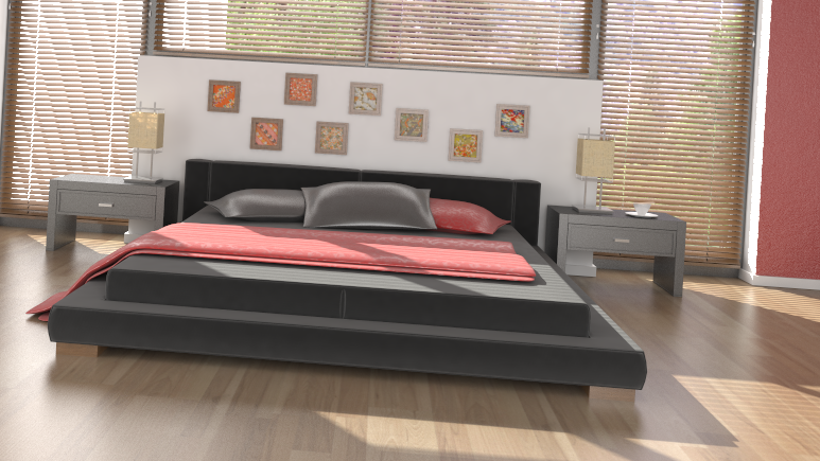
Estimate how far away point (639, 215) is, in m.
5.425
